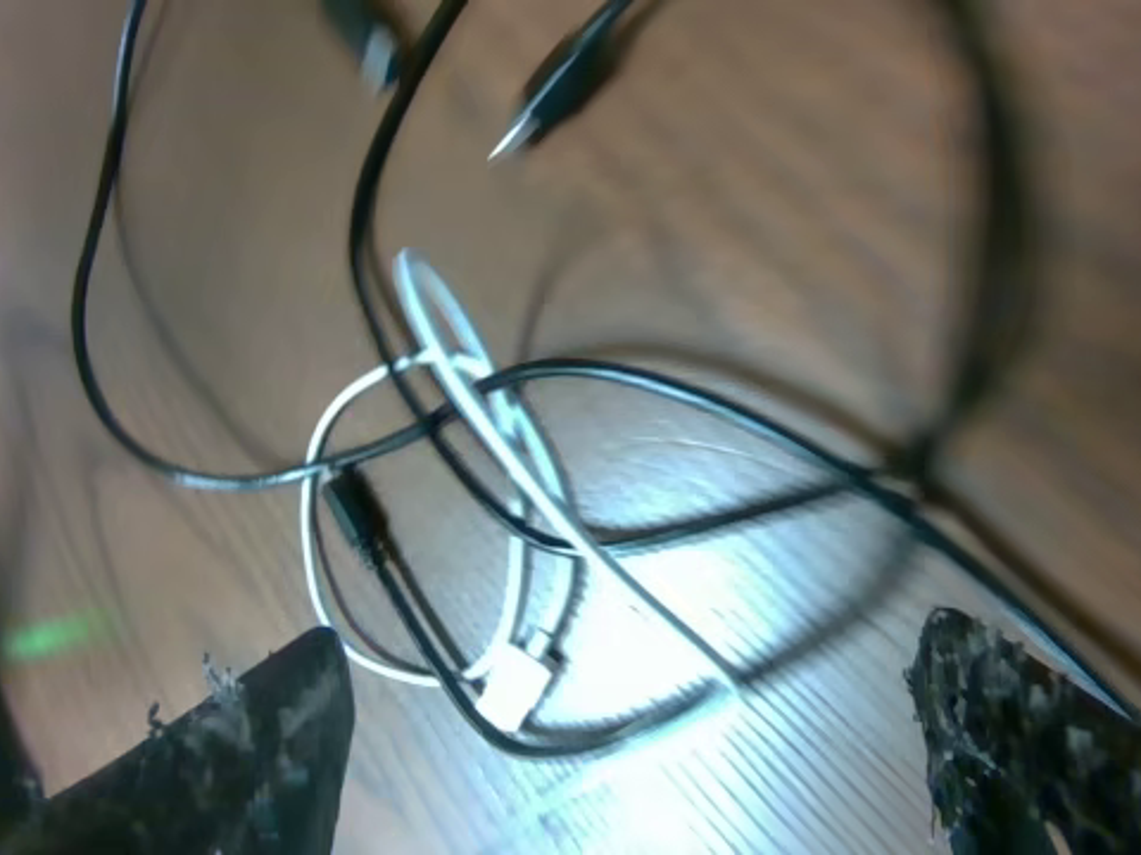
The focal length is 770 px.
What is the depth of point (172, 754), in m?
0.066
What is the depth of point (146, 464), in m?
0.303
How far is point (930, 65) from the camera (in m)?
0.154
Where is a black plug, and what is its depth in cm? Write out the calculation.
Pixel: (569, 74)
Edges: (542, 65), (586, 102)
Size in pixels = √((586 - 542)² + (102 - 65)²) = 57 px
True size ≈ 1.4 cm
Distance = focal length × true size / size in pixels = 770 × 1.4 / 57 = 18.9 cm
